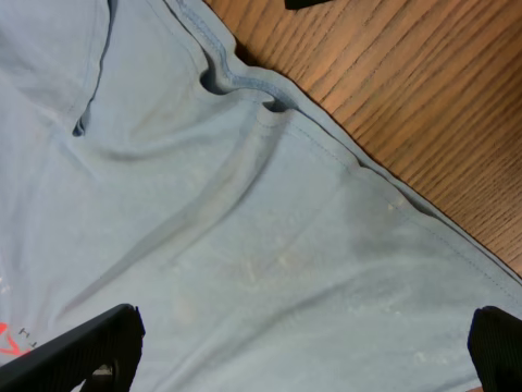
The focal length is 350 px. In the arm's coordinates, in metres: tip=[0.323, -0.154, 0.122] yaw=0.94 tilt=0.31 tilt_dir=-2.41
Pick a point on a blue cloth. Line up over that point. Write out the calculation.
Blue cloth: at (213, 212)
Where the gripper would land: (372, 178)
Error right in the picture ≈ -0.112 m
Error up in the picture ≈ -0.038 m
Picture right, in the arm's axes = (cos(yaw), sin(yaw)) = (cos(0.94), sin(0.94)) = (0.590, 0.808)
Picture up, in the arm's axes = (-sin(yaw), cos(yaw)) = (-0.808, 0.590)
Move = error right × picture right + error up × picture up = -0.112 × (0.590, 0.808) + (-0.038) × (-0.808, 0.590) = (-0.035, -0.113) m
New position = tip + move = (0.323, -0.154) + (-0.035, -0.113) = (0.288, -0.267) m
Distance to move = √((-0.035)² + (-0.113)²) = 0.118 m
Lined up to begin with (within 0.02 m)? 0.118 ≥ 0.02, so no
